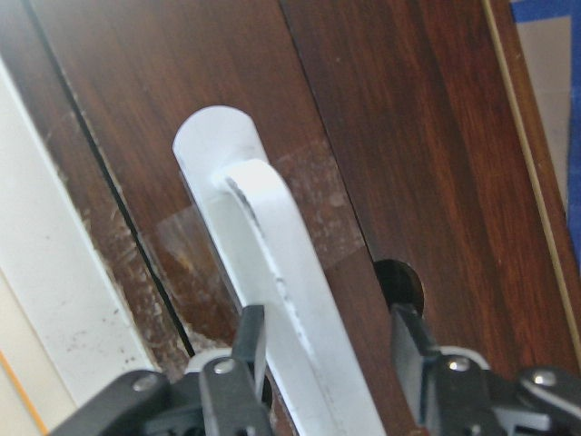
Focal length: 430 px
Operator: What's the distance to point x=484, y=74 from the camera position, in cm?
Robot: 19.1 cm
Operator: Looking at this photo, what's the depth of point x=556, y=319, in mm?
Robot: 217 mm
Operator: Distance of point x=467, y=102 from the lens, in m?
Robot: 0.189 m
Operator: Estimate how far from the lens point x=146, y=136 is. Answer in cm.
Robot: 14.0 cm
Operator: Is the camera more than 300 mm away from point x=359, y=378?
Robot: no
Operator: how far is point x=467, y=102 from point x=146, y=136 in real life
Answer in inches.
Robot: 5.4 in
